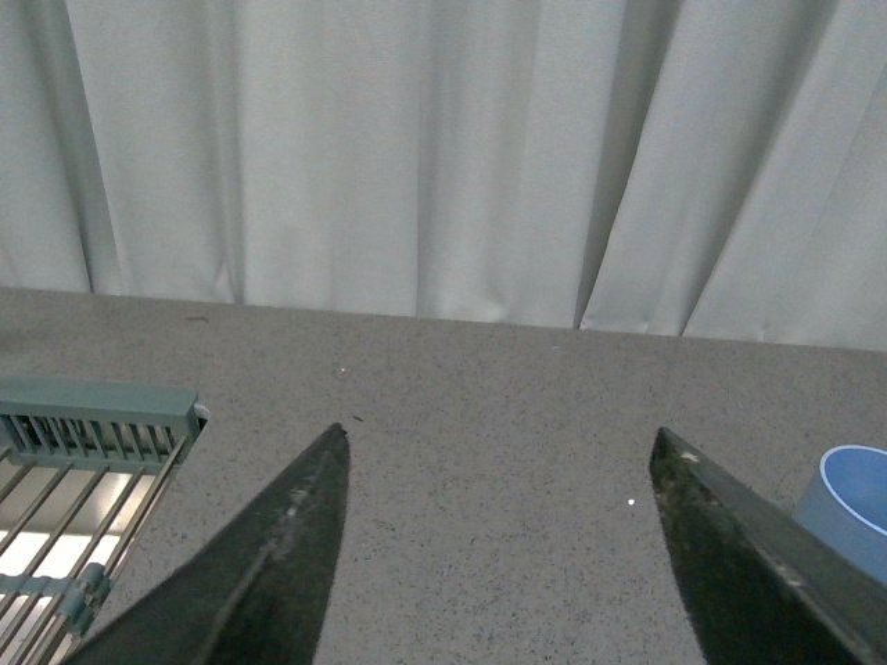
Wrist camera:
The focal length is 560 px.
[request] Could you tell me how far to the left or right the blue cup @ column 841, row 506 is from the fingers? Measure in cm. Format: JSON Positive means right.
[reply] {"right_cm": 21.9}
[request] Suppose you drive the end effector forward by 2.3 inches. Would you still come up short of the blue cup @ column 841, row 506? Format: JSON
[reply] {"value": true}
